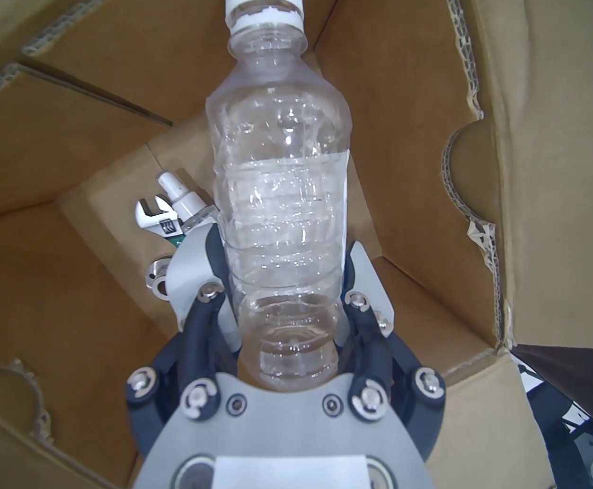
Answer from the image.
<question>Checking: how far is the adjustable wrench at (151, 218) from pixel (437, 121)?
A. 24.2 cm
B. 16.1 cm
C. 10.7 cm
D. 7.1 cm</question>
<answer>A. 24.2 cm</answer>
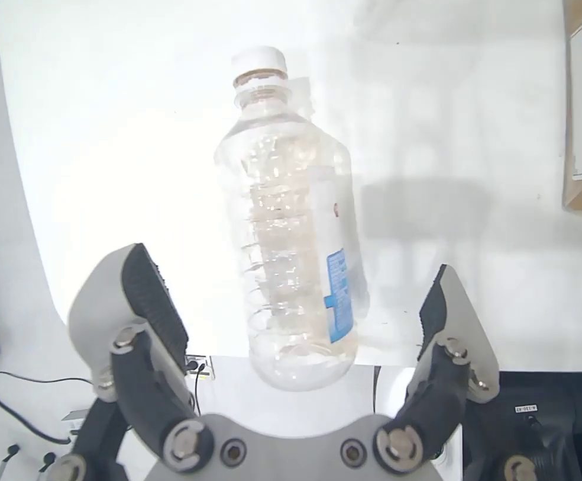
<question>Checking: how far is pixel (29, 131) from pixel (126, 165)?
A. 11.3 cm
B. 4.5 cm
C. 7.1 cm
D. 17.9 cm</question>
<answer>A. 11.3 cm</answer>
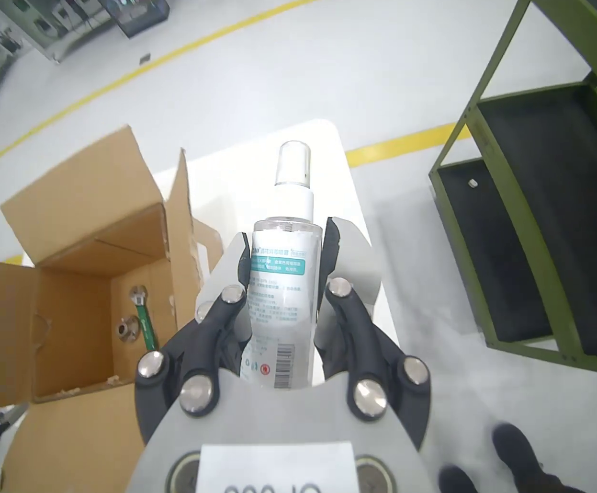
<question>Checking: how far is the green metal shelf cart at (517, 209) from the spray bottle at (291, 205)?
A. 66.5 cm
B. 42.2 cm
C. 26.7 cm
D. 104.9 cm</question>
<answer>A. 66.5 cm</answer>
